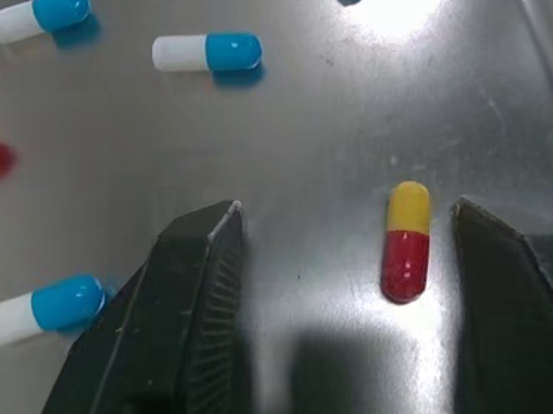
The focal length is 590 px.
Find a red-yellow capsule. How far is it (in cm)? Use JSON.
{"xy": [409, 204], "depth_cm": 10.0}
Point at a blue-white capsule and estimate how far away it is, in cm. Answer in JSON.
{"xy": [54, 11], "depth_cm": 12.5}
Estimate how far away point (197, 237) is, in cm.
8.3
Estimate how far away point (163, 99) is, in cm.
11.8
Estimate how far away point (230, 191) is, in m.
0.108
